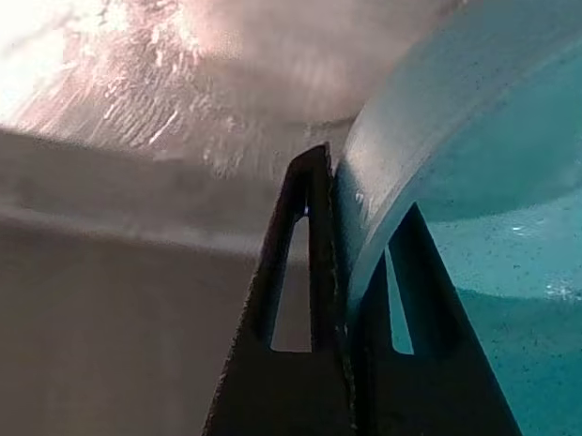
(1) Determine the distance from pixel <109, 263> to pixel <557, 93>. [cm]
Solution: 26.2 cm.
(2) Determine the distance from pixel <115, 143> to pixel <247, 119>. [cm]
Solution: 7.7 cm.
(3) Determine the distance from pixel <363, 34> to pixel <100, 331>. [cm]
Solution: 21.9 cm.
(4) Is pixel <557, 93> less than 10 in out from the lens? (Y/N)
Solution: Y.
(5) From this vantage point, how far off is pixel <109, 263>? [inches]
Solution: 13.2 in.
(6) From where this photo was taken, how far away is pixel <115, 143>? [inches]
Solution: 13.1 in.
